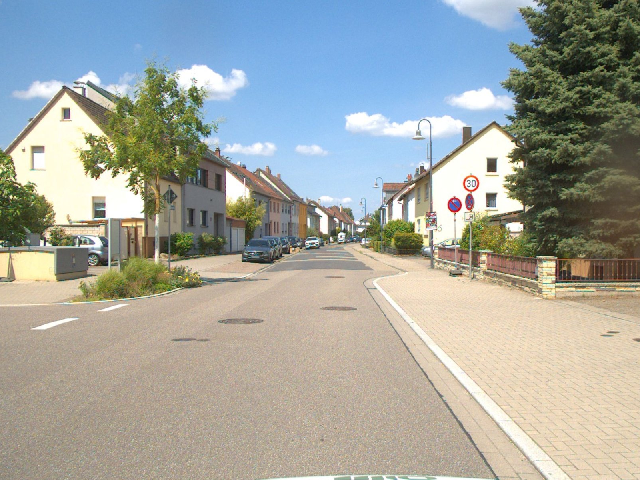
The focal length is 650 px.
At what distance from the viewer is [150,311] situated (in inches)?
553

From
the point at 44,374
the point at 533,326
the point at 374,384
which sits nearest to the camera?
the point at 374,384

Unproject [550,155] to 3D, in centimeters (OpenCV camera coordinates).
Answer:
(606, -212, 1669)

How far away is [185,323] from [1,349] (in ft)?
10.1

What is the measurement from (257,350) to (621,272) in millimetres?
13196

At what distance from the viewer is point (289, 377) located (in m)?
7.23

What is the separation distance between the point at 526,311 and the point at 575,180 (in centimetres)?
557

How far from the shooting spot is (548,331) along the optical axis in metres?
10.3

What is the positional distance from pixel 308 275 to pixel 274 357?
1834cm

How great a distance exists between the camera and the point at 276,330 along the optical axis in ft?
35.6

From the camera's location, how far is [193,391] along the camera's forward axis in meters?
6.57

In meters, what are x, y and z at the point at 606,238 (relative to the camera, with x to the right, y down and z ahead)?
(7.42, -0.03, 16.39)

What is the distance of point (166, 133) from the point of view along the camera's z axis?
65.8 feet

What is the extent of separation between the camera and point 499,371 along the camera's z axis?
7530 millimetres

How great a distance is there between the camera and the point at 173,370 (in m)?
7.62

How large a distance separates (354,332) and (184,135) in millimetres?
14128

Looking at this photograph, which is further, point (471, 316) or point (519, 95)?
point (519, 95)

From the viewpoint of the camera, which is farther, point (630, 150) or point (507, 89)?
point (507, 89)

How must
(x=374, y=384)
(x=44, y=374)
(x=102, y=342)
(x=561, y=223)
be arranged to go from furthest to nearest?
1. (x=561, y=223)
2. (x=102, y=342)
3. (x=44, y=374)
4. (x=374, y=384)

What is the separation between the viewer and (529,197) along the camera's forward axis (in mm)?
17631

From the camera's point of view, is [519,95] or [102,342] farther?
[519,95]

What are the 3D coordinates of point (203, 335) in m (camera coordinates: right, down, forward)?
(-1.83, 1.43, 10.25)

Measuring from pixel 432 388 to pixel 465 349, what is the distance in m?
2.32
